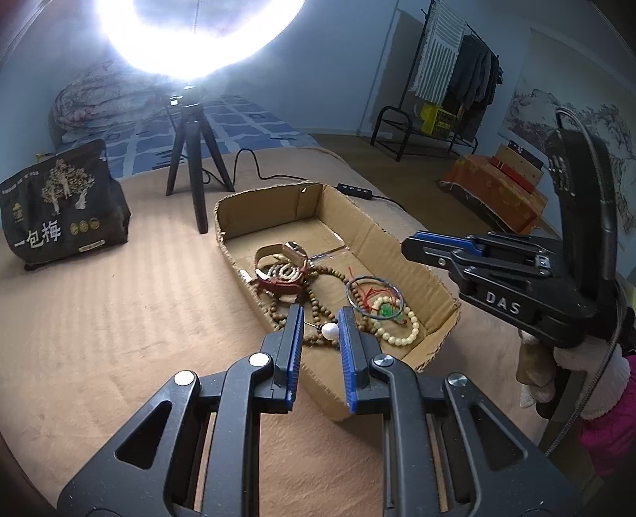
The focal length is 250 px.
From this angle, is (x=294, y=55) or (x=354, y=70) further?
(x=354, y=70)

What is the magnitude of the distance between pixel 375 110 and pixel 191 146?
209.6 cm

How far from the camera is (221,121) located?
0.74 m

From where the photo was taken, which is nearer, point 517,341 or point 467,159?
point 517,341

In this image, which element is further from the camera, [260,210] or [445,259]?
[260,210]

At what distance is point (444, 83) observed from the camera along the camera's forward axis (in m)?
1.50

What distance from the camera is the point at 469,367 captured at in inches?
9.18

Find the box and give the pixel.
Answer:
(397, 247)

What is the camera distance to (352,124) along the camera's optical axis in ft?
6.30

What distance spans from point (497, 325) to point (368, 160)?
1481mm

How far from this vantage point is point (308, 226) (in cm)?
35.5

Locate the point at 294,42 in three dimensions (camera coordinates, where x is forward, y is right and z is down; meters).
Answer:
(1.175, -0.165, -1.375)

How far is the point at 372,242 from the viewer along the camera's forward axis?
1.002 feet

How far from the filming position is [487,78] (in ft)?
4.44

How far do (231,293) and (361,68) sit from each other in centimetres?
202.1

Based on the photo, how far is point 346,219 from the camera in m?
0.33

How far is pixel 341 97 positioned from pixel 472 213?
4.322 feet

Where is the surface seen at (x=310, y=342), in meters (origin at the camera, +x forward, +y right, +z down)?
(0.222, -0.008, 0.087)
